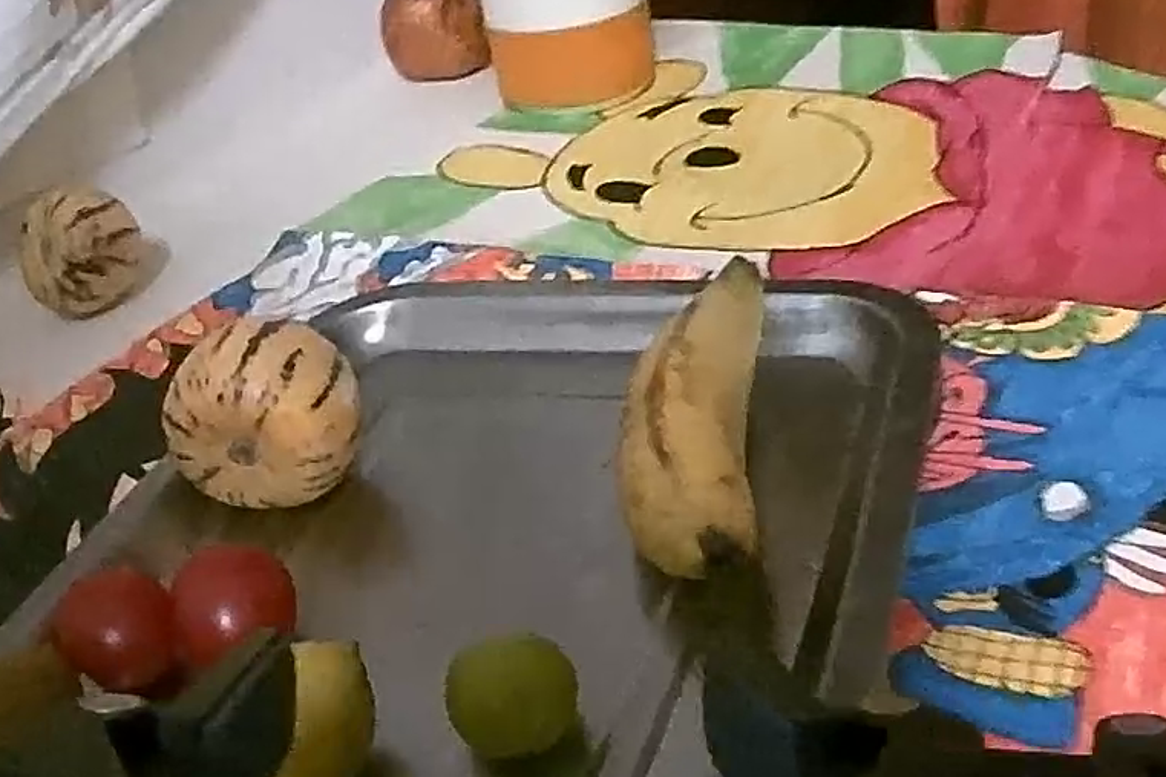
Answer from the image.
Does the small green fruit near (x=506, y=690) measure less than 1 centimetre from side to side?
nope
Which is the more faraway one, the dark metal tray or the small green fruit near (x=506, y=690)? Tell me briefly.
The dark metal tray is the more distant one.
